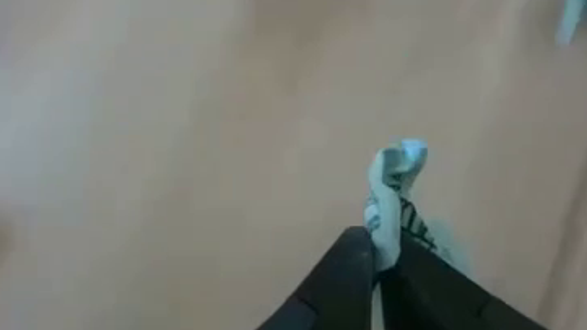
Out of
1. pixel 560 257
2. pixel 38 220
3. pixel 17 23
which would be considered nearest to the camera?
pixel 560 257

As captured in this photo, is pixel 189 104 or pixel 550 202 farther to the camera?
pixel 189 104

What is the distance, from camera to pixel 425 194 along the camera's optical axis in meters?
0.146

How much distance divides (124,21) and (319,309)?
0.448 feet

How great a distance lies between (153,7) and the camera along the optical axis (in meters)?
0.175

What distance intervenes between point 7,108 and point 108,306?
7.2cm

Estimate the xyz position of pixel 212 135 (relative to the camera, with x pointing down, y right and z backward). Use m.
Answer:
(-0.009, -0.024, -0.159)

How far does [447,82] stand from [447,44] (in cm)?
1.3

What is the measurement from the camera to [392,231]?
0.102 metres

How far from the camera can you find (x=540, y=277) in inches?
5.36

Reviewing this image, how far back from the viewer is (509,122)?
14.9cm

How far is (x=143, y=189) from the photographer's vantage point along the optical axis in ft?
0.513

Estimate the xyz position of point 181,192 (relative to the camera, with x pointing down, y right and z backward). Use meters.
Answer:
(0.008, -0.032, -0.155)

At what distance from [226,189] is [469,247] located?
7.0cm

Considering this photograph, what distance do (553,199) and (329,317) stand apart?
3.96 inches

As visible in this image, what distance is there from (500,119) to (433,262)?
0.080 m

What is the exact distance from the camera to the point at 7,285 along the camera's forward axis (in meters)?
0.153

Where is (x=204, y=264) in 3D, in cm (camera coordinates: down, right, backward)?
(2.7, -2.4, -14.8)

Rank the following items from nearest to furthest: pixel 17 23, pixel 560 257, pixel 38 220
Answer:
pixel 560 257 → pixel 38 220 → pixel 17 23

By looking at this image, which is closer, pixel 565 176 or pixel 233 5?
pixel 565 176

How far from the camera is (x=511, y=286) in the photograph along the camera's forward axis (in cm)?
13.6

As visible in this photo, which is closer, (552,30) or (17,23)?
(552,30)

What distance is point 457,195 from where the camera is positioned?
145mm
